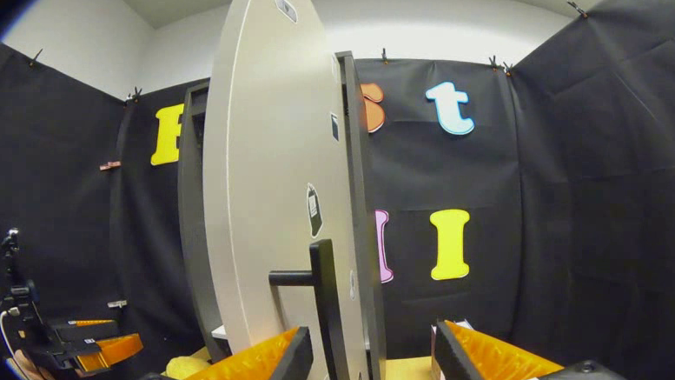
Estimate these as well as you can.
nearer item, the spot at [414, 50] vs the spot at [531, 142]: The spot at [531, 142].
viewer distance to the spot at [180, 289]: 89.8 centimeters.
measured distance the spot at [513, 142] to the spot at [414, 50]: 65.7 centimeters.
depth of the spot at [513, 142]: 96.1 centimeters.
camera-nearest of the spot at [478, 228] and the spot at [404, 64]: The spot at [478, 228].
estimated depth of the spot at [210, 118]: 14.0 centimeters.
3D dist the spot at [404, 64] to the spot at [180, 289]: 138.3 centimeters.
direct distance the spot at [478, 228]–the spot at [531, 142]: 44.5 centimeters.
